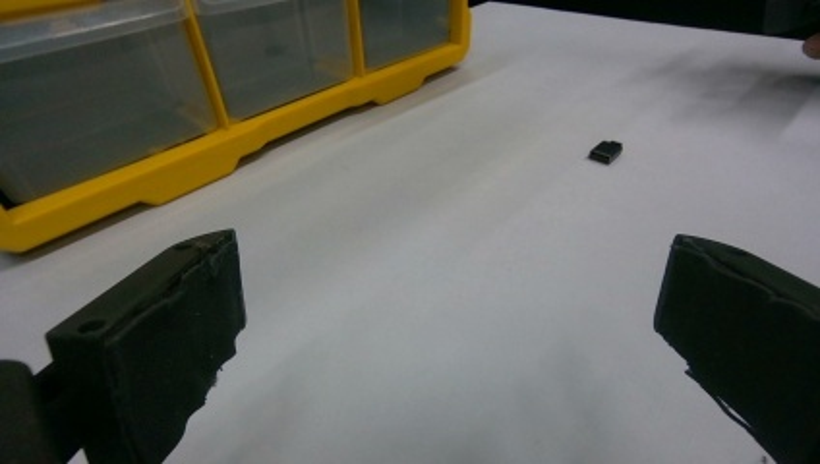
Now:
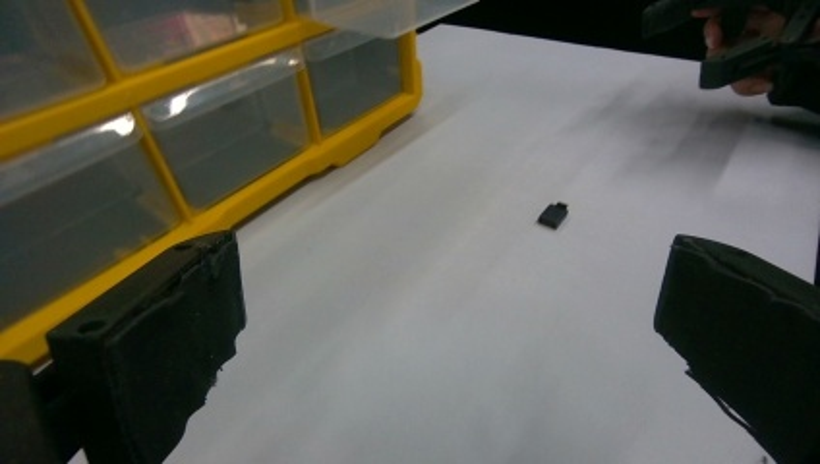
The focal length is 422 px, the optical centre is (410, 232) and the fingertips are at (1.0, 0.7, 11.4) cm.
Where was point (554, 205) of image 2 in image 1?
[607, 142]
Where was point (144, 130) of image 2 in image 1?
[190, 12]
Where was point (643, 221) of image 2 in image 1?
[700, 161]
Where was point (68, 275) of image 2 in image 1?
[100, 160]
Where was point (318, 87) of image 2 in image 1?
[366, 21]
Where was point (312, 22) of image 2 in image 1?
out of view
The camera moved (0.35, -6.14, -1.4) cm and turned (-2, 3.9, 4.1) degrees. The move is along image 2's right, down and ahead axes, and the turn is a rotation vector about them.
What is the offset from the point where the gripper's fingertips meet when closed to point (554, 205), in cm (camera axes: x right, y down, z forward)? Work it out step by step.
Same point in image 1: (607, 142)
Lens distortion: small
Without the rotation = (607, 142) rotated by (2, -3.9, -4.1) degrees = (567, 117)
Disparity in y = 117 - 205 = -88 px
Pixels from centre = 117 - 232 = -115 px
Depth = (focal length * move down - pixels from centre * move ahead) / disparity = (422 * (-6.14) - (-115) * (-1.4)) / (-88) = (-2591.08 - 161) / (-88) = -2752.08 / (-88) = 31.3 cm
Right of the camera = (x - centre x) * depth / focal length = (554 - 410) * 31.3 / 422 = 10.7 cm
Down from the camera = (y - centre y) * depth / focal length = (205 - 232) * 31.3 / 422 = -2.0 cm
Offset = (right, down, depth) - fingertips = (10.7, -2.0, 31.3) - (1.0, 0.7, 11.4) = (9.7, -2.7, 19.9) cm
If I closed now, would that point be between the fingertips? no
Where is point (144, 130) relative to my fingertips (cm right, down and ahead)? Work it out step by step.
Same point in image 1: (190, 12)
Lens distortion: small
Without the rotation = (190, 12) rotated by (2, -3.9, -4.1) degrees = (130, 2)
Disparity in y = 2 - 130 = -128 px
Pixels from centre = 2 - 232 = -230 px
Depth = (focal length * move down - pixels from centre * move ahead) / disparity = (422 * (-6.14) - (-230) * (-1.4)) / (-128) = (-2591.08 - 322) / (-128) = -2913.08 / (-128) = 22.8 cm
Right of the camera ≈ -14.6 cm
Down from the camera ≈ -5.6 cm
Offset = (right, down, depth) - fingertips = (-14.6, -5.6, 22.8) - (1.0, 0.7, 11.4) = (-15.6, -6.3, 11.4) cm
If I closed now, would that point be between the fingertips? no
